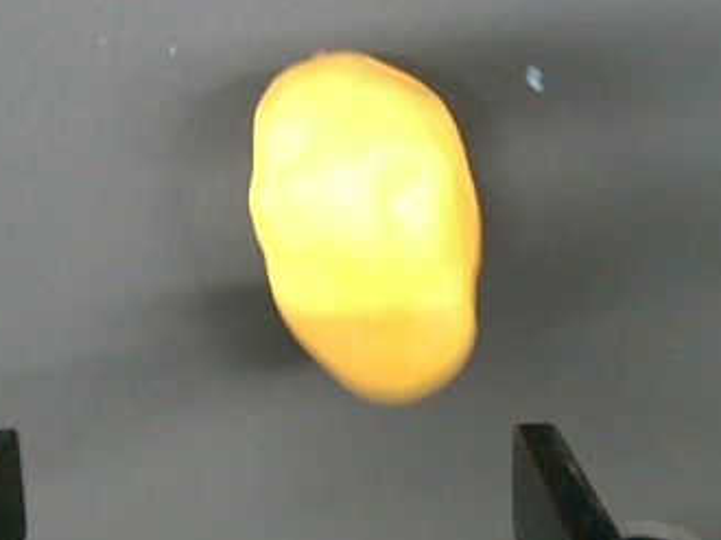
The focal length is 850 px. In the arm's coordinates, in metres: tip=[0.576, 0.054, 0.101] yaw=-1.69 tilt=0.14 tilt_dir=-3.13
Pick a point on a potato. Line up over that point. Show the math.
Potato: at (368, 224)
Spot straight below the gripper: (284, 289)
Error right in the image ≈ 0.023 m
Error up in the image ≈ 0.037 m
Image right, in the arm's axes = (cos(yaw), sin(yaw)) = (cos(-1.69), sin(-1.69)) = (-0.119, -0.993)
Image up, in the arm's axes = (-sin(yaw), cos(yaw)) = (0.993, -0.119)
Move = error right × image right + error up × image up = 0.023 × (-0.119, -0.993) + 0.037 × (0.993, -0.119) = (0.034, -0.027) m
New position = tip + move = (0.576, 0.054) + (0.034, -0.027) = (0.610, 0.027) m
Length of the move = √(0.034² + (-0.027)²) = 0.043 m
Lined up before the move (within 0.02 m)? 0.043 ≥ 0.02, so no
